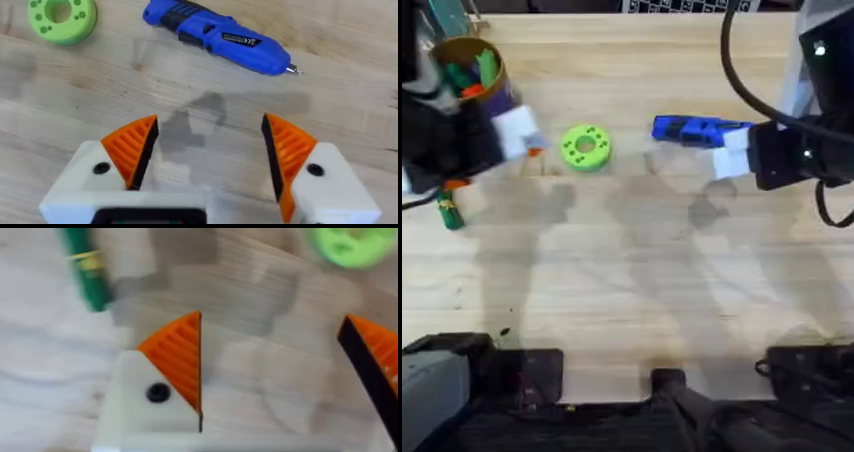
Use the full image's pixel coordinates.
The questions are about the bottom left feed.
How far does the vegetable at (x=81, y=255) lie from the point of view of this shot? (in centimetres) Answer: about 24.4 cm
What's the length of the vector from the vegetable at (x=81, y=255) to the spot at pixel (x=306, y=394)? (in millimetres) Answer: about 284 mm
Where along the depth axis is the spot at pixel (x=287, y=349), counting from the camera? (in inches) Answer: about 13.4 in
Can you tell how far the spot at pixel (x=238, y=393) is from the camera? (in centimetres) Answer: about 34.2 cm
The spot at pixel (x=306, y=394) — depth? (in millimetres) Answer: about 364 mm
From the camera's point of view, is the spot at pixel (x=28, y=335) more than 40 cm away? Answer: no
